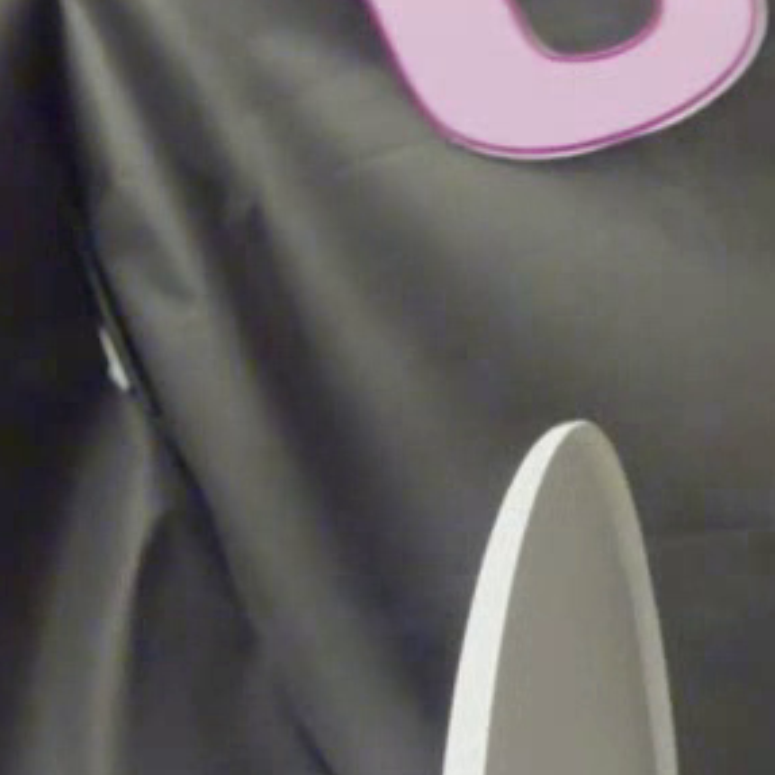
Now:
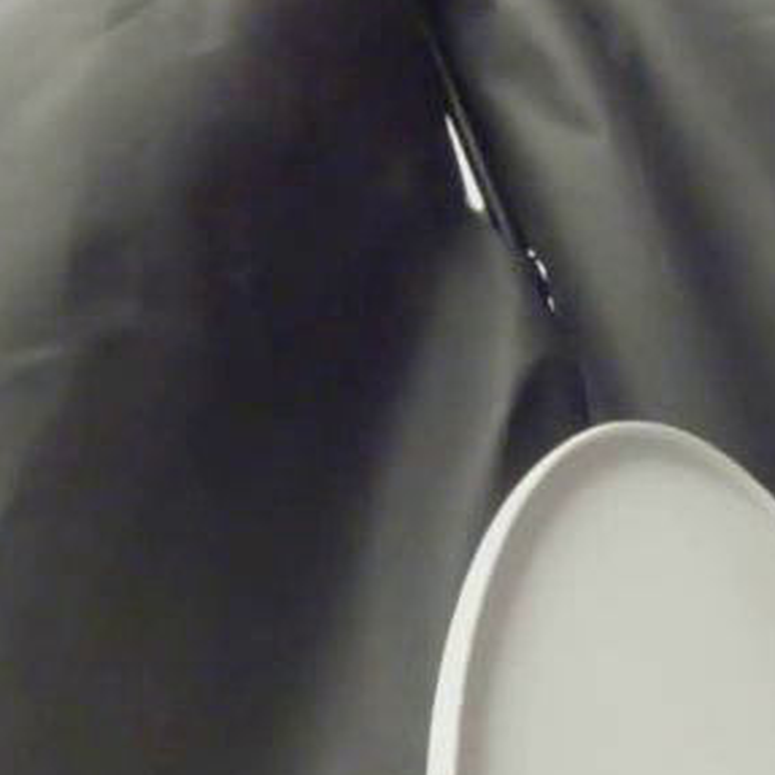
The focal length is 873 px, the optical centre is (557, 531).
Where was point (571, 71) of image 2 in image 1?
[177, 243]
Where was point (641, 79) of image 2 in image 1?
[240, 241]
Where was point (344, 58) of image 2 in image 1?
out of view
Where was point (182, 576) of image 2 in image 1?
out of view
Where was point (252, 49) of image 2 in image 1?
out of view
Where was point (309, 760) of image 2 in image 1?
out of view
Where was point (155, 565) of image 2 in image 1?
out of view
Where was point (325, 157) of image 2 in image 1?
out of view
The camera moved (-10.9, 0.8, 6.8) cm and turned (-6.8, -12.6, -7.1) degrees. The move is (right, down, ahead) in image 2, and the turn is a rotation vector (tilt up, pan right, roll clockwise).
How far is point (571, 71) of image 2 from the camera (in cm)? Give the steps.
Match in image 1: (177, 243)
Lens distortion: too large to triangulate
Depth by eye: about 44.6 cm
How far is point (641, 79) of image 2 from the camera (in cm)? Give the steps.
Match in image 1: (240, 241)
Lens distortion: too large to triangulate
Depth by eye: about 43.7 cm
